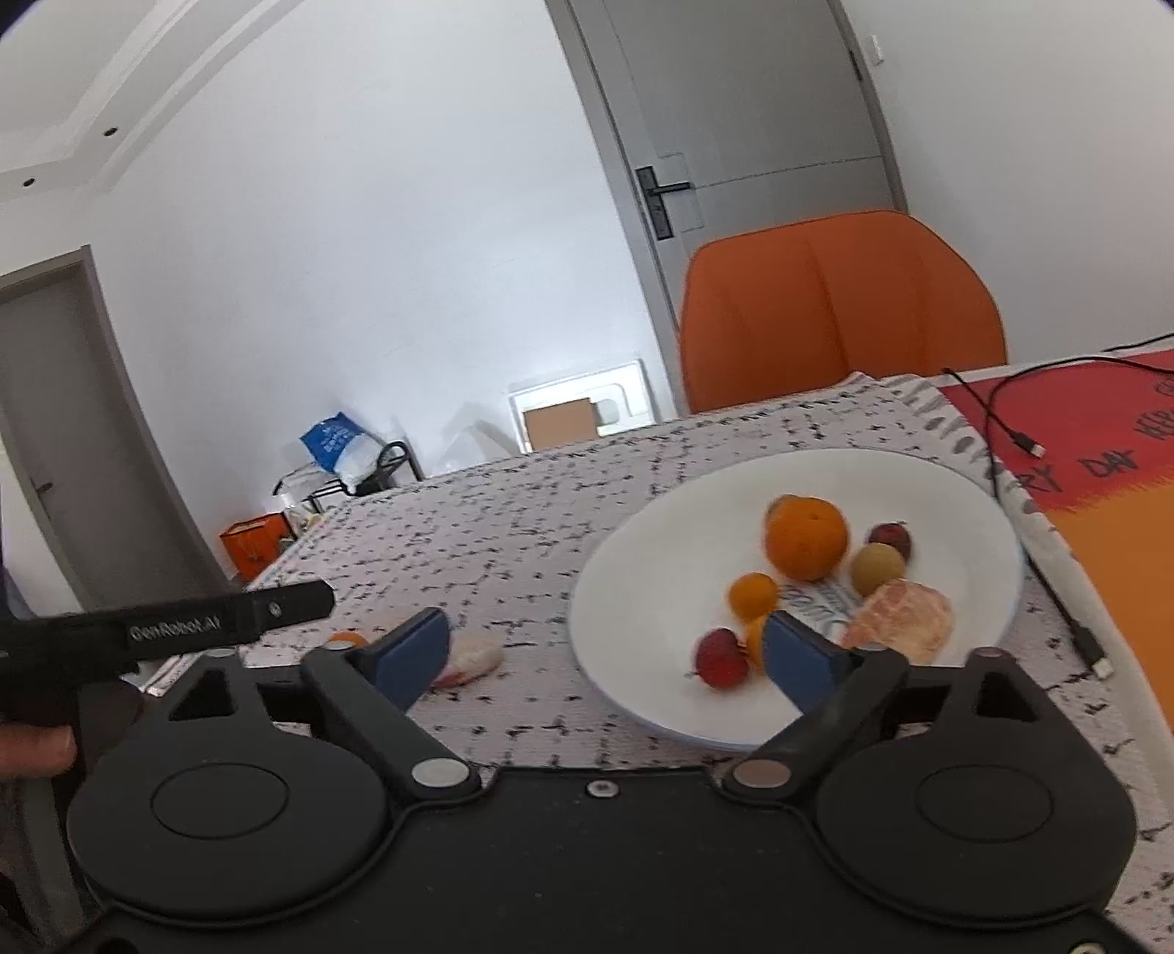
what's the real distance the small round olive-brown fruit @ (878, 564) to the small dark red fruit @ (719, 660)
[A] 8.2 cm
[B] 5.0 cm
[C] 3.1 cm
[A] 8.2 cm
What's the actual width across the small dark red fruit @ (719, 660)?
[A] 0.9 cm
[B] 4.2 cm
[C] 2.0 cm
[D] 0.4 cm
[C] 2.0 cm
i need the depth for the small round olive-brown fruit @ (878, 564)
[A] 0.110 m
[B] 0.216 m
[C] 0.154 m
[B] 0.216 m
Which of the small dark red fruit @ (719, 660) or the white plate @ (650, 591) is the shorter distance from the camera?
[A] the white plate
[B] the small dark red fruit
[B] the small dark red fruit
